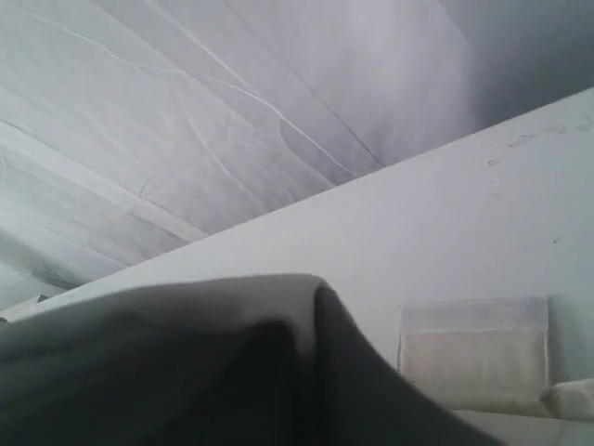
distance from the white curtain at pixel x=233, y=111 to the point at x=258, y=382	21 in
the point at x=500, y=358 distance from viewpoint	13 in
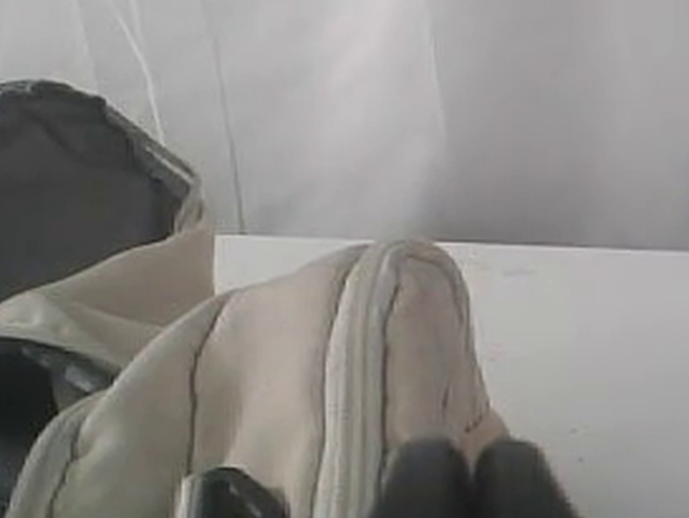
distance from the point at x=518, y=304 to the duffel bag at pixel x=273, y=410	17 in
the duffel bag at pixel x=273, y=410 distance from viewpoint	12 in
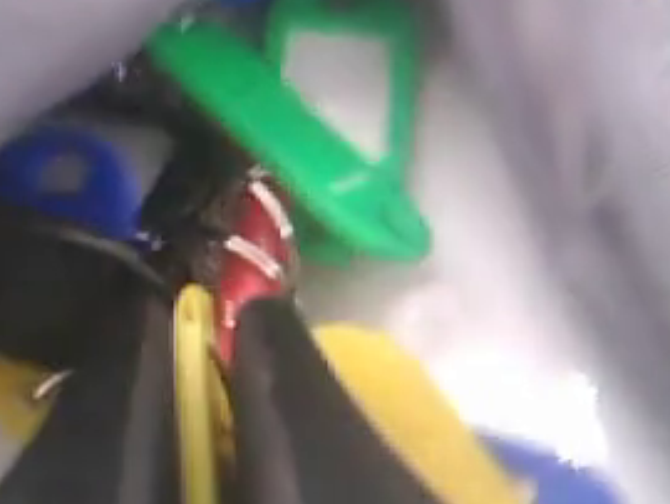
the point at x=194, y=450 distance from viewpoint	4 in
